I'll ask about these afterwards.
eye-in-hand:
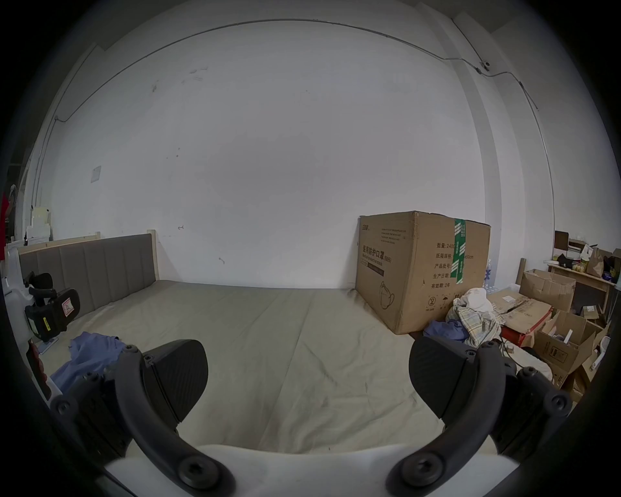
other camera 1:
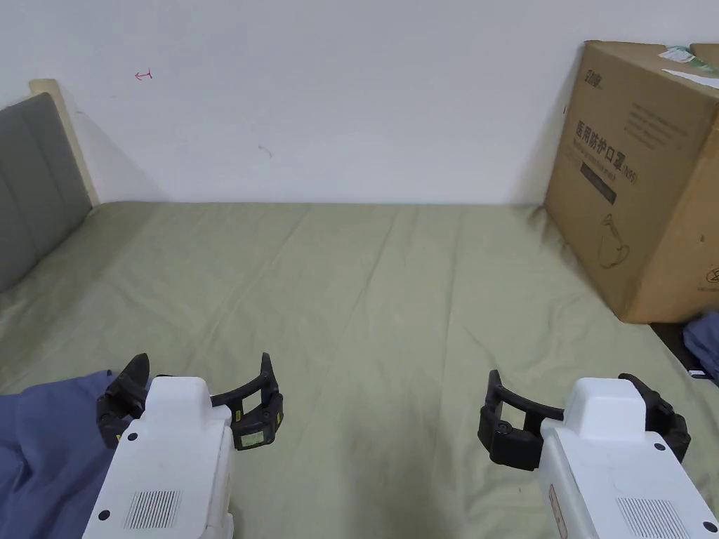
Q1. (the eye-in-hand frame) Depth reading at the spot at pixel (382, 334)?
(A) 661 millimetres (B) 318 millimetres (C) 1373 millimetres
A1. (A)

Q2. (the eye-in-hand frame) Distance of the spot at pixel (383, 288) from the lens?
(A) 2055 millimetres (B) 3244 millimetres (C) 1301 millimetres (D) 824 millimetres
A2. (D)

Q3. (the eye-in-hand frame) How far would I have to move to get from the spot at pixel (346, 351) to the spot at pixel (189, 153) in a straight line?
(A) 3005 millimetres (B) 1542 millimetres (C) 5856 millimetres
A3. (B)

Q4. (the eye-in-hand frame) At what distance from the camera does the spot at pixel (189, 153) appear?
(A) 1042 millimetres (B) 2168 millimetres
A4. (A)

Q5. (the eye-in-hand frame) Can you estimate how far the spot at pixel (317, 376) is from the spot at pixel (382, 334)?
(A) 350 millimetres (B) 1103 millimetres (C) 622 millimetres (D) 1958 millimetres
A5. (A)

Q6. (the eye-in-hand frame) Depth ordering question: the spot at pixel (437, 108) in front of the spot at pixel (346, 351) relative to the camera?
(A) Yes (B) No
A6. (B)

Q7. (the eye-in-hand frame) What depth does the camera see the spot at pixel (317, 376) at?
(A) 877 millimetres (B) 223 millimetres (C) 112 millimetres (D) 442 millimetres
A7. (D)

